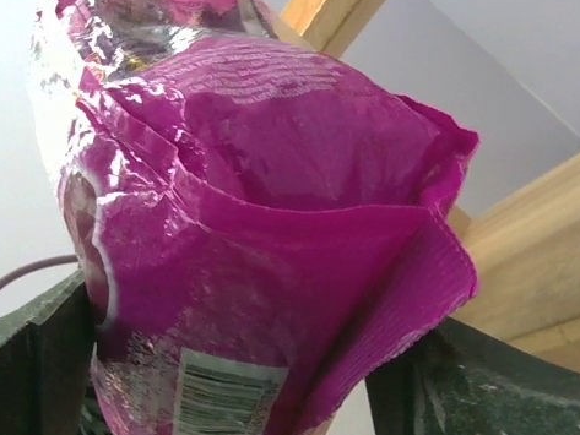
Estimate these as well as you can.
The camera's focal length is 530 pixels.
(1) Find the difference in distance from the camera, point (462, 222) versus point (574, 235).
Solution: Approximately 16 cm
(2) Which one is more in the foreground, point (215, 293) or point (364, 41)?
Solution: Point (215, 293)
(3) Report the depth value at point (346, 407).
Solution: Approximately 73 cm
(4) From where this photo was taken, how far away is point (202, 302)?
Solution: Approximately 10 cm
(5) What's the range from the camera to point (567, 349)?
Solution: Approximately 52 cm
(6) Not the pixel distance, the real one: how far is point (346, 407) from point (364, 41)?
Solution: Approximately 52 cm
